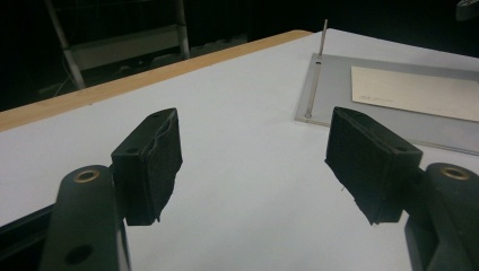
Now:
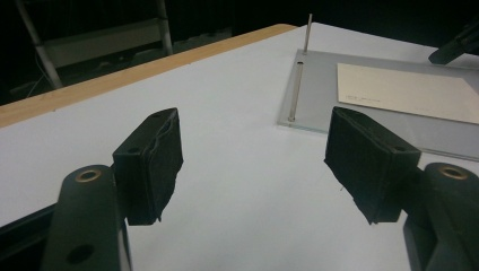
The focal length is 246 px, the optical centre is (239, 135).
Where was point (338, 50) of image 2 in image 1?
[353, 54]
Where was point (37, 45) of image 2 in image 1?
[65, 49]
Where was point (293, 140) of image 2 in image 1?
[308, 134]
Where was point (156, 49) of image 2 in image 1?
[174, 54]
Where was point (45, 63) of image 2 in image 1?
[71, 66]
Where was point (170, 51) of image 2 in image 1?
[187, 56]
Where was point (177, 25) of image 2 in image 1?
[195, 31]
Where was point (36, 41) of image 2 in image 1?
[64, 45]
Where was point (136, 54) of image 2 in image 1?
[154, 59]
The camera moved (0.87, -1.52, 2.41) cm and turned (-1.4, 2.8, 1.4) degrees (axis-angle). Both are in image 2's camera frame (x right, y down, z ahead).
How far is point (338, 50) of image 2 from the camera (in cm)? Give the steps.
Same point in image 1: (353, 54)
Lens distortion: small
Without the rotation = (353, 54) rotated by (1.4, -2.8, -1.4) degrees = (338, 46)
Disparity in y = 46 - 50 = -4 px, too small to triangulate
Depth ~ 48.1 cm
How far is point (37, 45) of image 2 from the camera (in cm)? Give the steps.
Same point in image 1: (65, 49)
Lens distortion: small
Without the rotation = (65, 49) rotated by (1.4, -2.8, -1.4) degrees = (42, 43)
Disparity in x = 42 - 37 = 5 px, too small to triangulate
Depth ~ 124.1 cm
